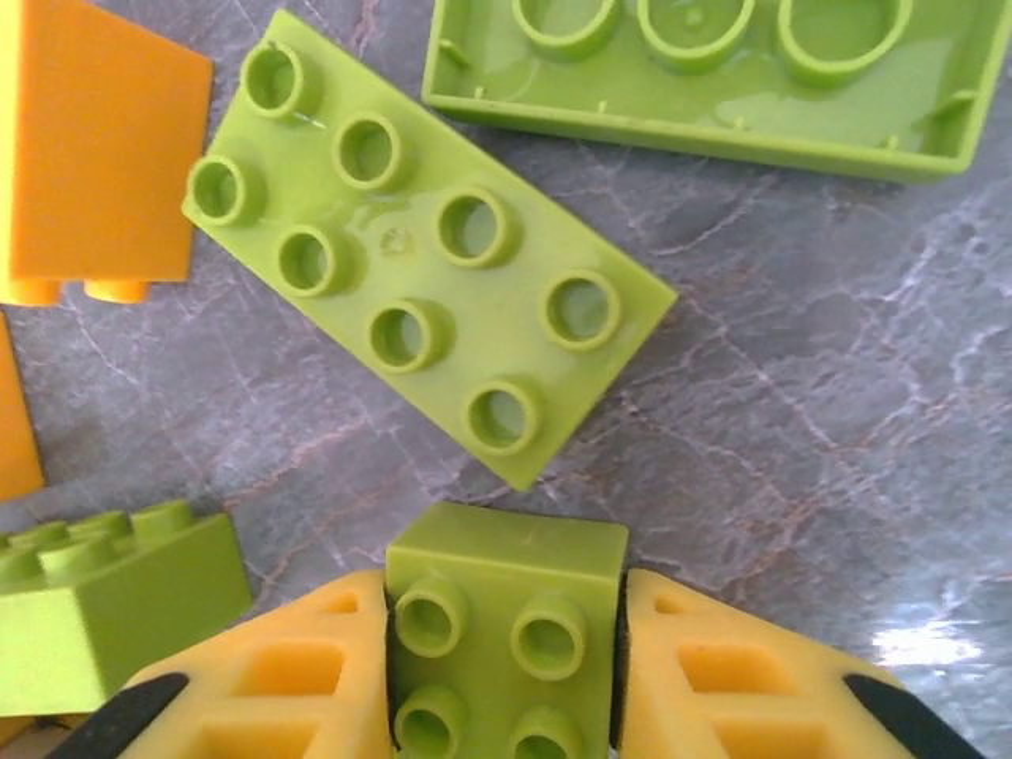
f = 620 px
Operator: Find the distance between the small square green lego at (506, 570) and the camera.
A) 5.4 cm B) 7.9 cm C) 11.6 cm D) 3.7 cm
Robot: B) 7.9 cm
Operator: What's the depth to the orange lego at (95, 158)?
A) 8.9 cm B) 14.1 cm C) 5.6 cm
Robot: A) 8.9 cm
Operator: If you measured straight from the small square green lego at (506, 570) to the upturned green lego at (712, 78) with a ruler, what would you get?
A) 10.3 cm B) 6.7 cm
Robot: B) 6.7 cm
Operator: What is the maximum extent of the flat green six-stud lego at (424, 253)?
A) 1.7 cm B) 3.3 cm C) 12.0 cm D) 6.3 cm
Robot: D) 6.3 cm
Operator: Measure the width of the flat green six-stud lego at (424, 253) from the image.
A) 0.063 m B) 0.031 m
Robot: B) 0.031 m
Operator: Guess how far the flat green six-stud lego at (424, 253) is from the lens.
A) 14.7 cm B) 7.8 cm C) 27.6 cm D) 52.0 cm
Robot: B) 7.8 cm
